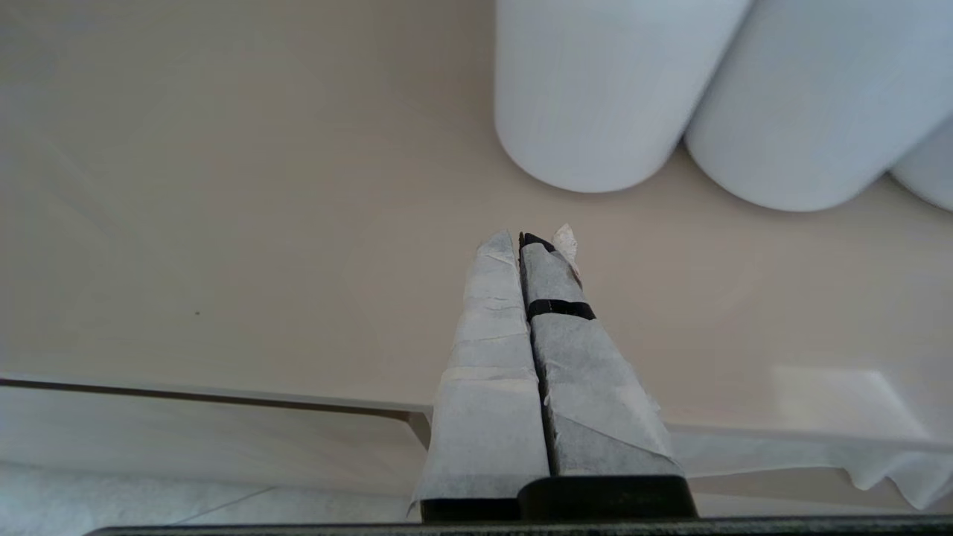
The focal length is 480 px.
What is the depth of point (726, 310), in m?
0.23
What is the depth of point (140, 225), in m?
0.25
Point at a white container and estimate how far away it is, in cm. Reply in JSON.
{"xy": [607, 62], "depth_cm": 18.2}
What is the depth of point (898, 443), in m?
0.20
